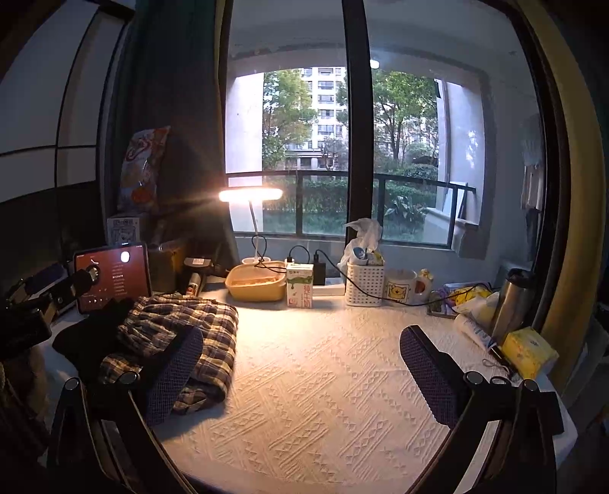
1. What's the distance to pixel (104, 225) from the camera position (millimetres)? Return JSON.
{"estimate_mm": 571}
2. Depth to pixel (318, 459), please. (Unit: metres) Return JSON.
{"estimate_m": 0.215}
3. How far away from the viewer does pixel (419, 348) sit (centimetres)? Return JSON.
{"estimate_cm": 8.7}
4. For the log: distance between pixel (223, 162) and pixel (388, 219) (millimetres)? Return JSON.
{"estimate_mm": 1925}
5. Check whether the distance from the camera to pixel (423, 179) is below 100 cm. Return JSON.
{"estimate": false}
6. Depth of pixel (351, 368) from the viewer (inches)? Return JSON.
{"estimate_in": 15.1}
